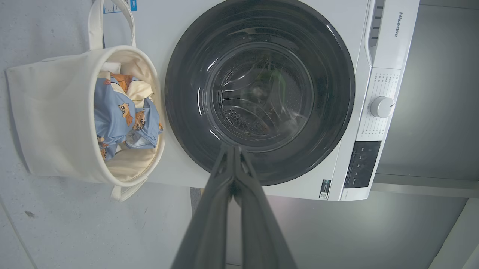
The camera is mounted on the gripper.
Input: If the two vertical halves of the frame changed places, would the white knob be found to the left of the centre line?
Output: yes
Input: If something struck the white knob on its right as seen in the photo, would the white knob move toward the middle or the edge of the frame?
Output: the middle
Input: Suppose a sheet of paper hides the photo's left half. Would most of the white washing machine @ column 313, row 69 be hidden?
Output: no
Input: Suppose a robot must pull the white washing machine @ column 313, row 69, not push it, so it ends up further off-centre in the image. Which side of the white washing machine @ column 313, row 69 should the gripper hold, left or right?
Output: right
